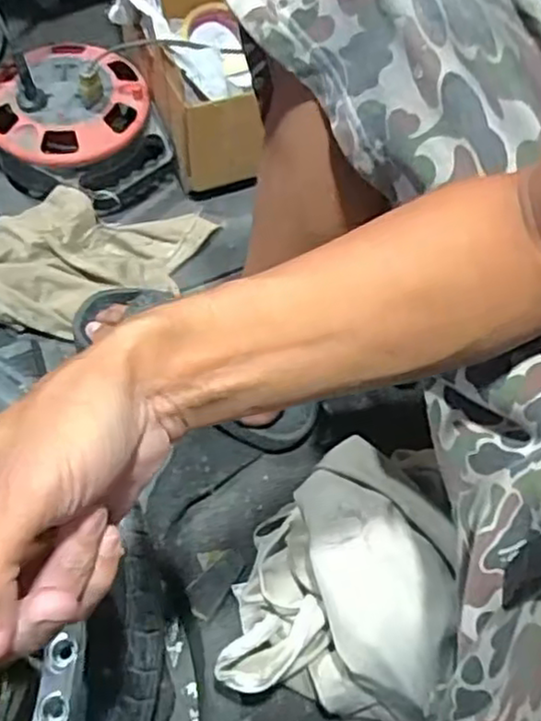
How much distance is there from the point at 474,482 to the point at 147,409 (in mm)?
235

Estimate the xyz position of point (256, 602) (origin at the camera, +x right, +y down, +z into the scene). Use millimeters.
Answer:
(-13, 228, 643)

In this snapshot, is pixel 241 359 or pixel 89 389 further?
pixel 241 359

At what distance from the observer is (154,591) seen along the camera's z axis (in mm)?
664

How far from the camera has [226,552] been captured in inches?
27.13

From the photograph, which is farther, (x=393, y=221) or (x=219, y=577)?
(x=219, y=577)

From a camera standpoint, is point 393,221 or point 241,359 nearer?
point 241,359

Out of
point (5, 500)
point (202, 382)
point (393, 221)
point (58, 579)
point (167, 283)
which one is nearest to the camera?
point (5, 500)

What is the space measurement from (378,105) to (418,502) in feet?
1.070

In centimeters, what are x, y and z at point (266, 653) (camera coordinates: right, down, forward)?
(-0.3, 25.8, 60.0)

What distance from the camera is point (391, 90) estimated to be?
0.436 m

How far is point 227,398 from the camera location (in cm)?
31.1

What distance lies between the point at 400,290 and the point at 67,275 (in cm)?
55.0

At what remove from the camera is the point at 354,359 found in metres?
0.337

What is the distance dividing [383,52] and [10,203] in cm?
61.9

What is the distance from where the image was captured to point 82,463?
0.244 metres

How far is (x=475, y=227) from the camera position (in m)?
0.352

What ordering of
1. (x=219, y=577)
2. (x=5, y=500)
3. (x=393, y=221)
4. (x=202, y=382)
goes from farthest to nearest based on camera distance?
(x=219, y=577)
(x=393, y=221)
(x=202, y=382)
(x=5, y=500)

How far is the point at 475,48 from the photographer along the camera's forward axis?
0.402 meters

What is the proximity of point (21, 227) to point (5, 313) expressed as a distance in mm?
107

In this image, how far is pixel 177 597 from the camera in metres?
0.664

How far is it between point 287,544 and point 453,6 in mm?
450

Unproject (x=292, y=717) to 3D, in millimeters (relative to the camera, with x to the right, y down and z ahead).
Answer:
(20, 326, 618)
